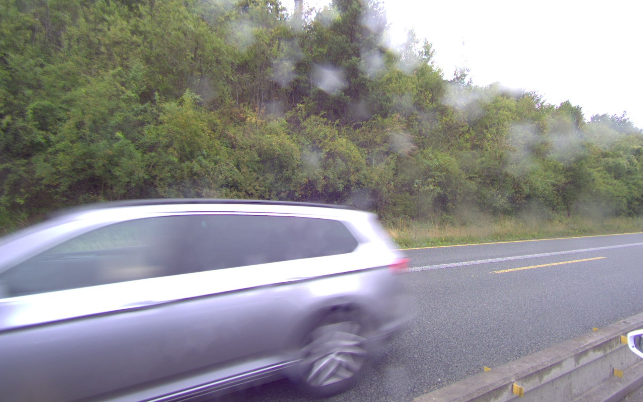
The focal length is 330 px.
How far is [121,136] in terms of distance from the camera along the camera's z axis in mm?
11075

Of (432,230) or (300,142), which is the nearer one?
(432,230)

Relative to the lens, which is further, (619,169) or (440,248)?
(619,169)

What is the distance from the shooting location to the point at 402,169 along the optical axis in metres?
18.0

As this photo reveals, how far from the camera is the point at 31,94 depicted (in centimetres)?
946

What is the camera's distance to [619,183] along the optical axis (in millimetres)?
28182

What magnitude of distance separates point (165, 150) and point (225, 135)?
4335 millimetres

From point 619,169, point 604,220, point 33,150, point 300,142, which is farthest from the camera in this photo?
point 619,169

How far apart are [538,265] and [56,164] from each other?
12900 millimetres

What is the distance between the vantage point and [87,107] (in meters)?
9.01

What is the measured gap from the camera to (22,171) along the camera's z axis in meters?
9.54

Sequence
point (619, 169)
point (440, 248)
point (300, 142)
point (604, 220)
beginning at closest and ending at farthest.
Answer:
point (440, 248) → point (300, 142) → point (604, 220) → point (619, 169)

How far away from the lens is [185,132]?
35.9ft

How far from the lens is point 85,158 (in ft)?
31.9

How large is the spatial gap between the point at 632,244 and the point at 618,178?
27227 mm

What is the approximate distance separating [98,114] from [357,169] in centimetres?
950

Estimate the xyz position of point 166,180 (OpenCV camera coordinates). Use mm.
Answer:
(-5144, -713, 10758)

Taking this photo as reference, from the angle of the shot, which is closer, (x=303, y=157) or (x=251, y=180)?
(x=251, y=180)

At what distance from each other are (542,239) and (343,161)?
9363 millimetres

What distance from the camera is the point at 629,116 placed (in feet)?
242

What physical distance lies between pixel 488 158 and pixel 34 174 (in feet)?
70.4

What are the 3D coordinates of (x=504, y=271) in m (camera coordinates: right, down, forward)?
(4.02, 1.45, 7.34)

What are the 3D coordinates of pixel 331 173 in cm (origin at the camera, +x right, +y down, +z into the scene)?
(32, -124, 1430)
